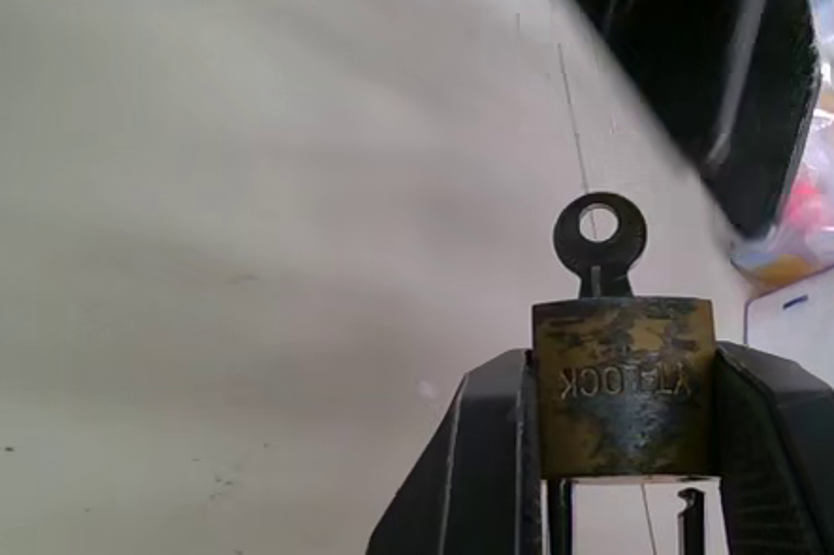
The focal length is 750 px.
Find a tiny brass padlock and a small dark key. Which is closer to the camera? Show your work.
Tiny brass padlock: pixel (620, 390), depth ≈ 9.2 cm
Small dark key: pixel (597, 247), depth ≈ 11.3 cm
Depths: 9.2 < 11.3
Closer to the camera: tiny brass padlock
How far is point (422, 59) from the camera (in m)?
0.294
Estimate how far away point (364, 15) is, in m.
0.277
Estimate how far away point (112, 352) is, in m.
0.157
